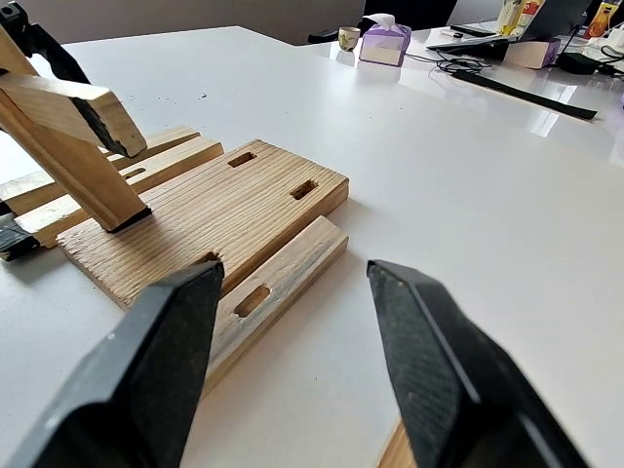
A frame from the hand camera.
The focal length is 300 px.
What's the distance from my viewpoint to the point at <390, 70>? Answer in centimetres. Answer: 65.3 cm
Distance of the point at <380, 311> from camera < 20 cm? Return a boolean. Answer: true
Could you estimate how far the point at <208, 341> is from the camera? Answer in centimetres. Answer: 8.9 cm
